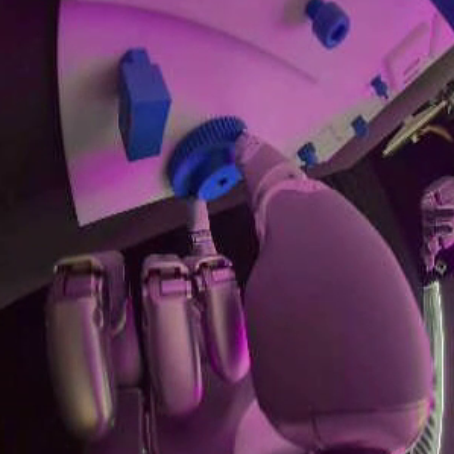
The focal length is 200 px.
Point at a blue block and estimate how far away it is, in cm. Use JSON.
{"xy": [145, 97], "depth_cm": 4.6}
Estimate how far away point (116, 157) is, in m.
0.085
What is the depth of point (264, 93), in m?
0.111
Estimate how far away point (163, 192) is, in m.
0.143
